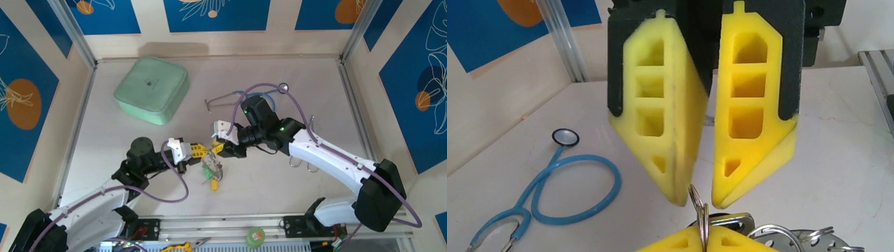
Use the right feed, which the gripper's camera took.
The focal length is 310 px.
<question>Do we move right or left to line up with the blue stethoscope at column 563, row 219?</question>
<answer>left</answer>
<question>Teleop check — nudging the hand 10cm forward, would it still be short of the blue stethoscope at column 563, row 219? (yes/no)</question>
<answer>yes</answer>
